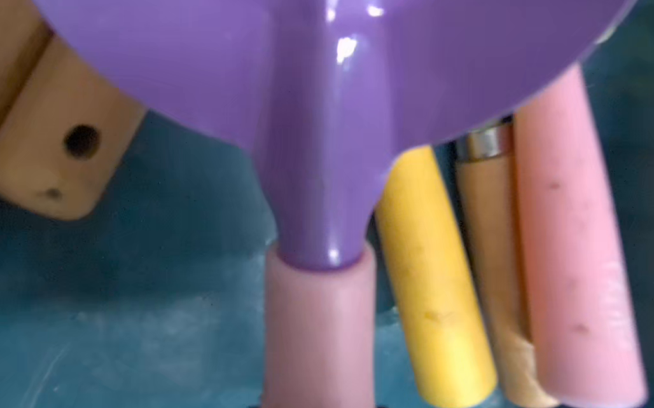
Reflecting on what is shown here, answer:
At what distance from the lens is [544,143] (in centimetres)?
12.0

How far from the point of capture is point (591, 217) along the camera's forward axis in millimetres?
116

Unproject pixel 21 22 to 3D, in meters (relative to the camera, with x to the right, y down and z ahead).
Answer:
(-0.062, -0.035, 0.083)

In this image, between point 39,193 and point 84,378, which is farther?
point 84,378

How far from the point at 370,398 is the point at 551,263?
7.1cm

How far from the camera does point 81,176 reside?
0.292 feet

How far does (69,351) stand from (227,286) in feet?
0.157

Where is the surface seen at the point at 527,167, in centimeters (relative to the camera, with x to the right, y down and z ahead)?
(5.8, -1.1, 12.3)

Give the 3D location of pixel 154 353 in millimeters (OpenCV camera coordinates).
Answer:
(-54, 43, 140)

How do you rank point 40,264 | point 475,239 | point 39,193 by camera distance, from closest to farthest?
point 39,193 < point 40,264 < point 475,239

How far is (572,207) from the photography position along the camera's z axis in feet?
0.383

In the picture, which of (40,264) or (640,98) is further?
(640,98)

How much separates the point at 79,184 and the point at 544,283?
0.118m

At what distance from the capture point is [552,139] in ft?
0.392

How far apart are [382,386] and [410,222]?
0.081 meters

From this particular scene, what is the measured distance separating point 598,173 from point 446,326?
2.30 inches

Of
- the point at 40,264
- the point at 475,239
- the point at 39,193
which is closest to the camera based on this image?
the point at 39,193

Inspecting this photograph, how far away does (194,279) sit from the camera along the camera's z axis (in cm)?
13.5

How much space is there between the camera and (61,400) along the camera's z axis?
0.443ft

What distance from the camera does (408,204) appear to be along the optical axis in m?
0.123

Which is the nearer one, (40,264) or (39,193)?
(39,193)

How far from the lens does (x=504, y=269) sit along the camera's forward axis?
0.136 m
